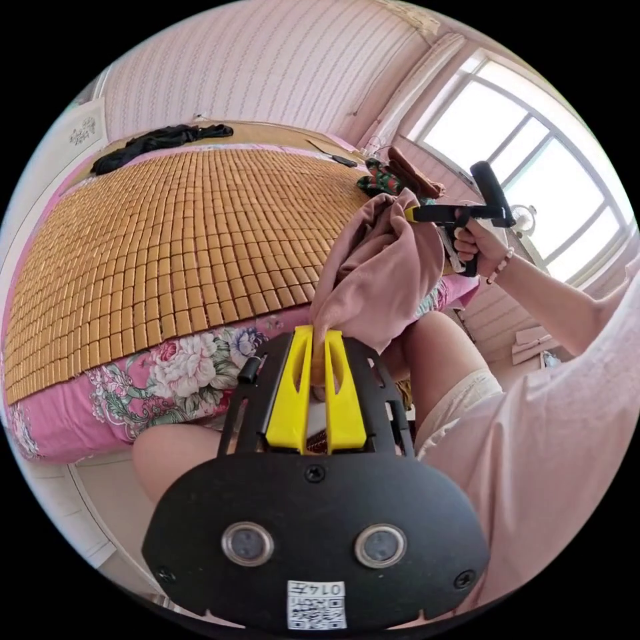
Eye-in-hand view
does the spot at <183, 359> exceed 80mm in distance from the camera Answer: yep
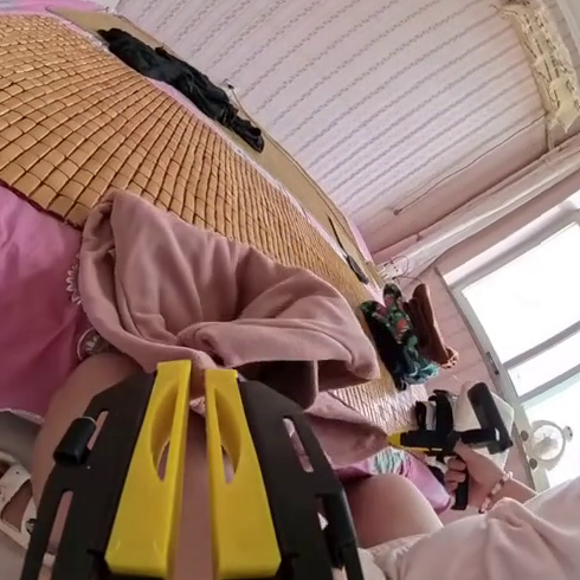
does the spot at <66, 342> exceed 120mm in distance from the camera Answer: yep
